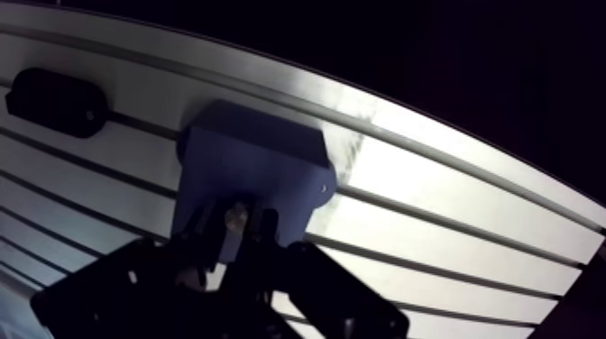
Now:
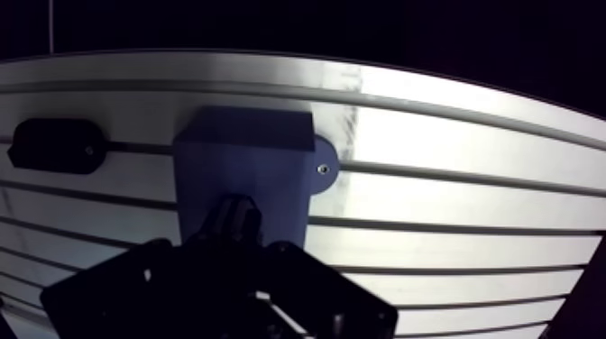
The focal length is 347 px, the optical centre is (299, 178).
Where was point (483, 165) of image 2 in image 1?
[466, 214]
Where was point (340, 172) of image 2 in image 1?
[334, 193]
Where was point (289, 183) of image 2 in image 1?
[292, 197]
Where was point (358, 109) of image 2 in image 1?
[364, 137]
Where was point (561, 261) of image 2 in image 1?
[516, 317]
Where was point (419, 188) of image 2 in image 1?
[402, 224]
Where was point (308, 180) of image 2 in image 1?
[313, 194]
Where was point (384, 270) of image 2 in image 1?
hidden
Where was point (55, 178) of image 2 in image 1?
[46, 133]
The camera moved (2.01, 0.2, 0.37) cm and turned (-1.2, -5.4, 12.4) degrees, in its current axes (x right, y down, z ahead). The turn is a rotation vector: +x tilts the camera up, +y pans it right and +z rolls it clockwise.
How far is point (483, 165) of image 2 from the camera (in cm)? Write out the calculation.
Match in image 1: (466, 214)
Lens distortion: too large to triangulate
Estimated depth ~ 24.7 cm
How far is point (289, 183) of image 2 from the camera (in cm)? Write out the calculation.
Match in image 1: (292, 197)
Lens distortion: small
Corrected for the turn = (292, 197) rotated by (1.2, 5.4, -12.4) degrees = (328, 187)
Shift in x = 328 - 289 = 39 px
Pixels from centre = 328 - 299 = 29 px
Depth = (focal length * move right - pixels from centre * move ahead) / shift = (347 * 2.01 - 29 * 0.37) / 39 = (697.47 - 10.73) / 39 = 686.74 / 39 = 17.6 cm
